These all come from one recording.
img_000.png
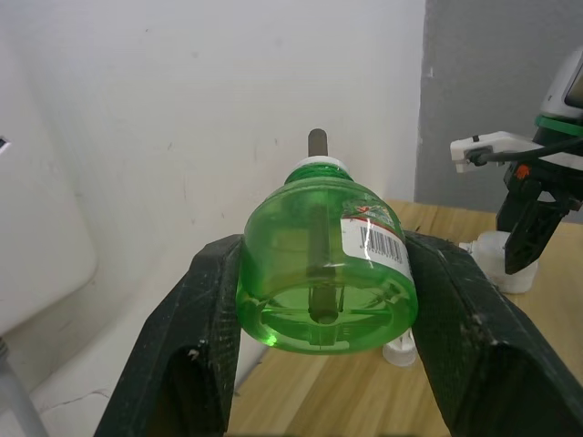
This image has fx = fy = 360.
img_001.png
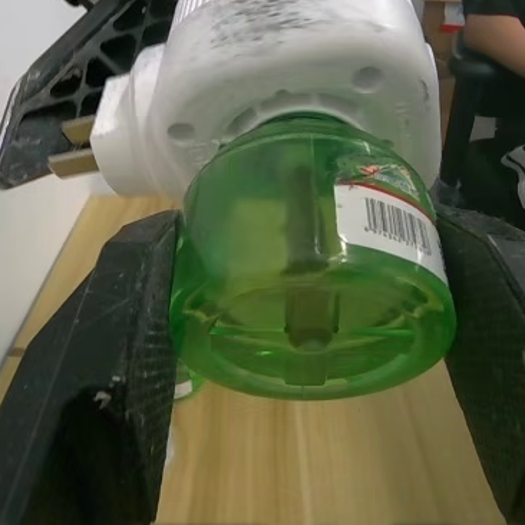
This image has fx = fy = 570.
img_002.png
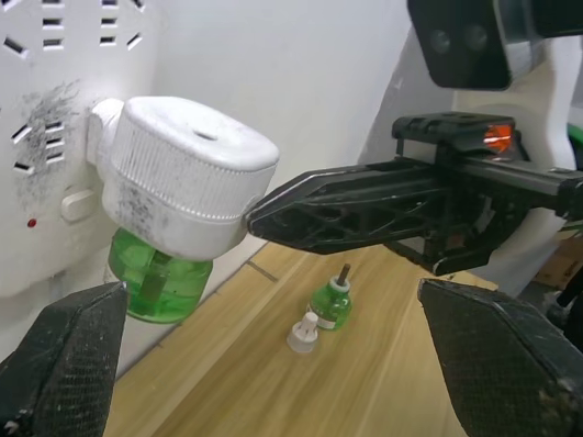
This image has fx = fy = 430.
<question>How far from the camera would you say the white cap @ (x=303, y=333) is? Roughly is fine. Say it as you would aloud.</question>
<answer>Forty-two centimetres.</answer>
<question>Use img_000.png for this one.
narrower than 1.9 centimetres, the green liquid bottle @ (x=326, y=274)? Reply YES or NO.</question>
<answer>NO.</answer>
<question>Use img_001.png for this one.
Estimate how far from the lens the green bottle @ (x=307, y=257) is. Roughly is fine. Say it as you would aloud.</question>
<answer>Seven centimetres.</answer>
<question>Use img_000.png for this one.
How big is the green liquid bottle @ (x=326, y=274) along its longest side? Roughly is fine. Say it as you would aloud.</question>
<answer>Six centimetres.</answer>
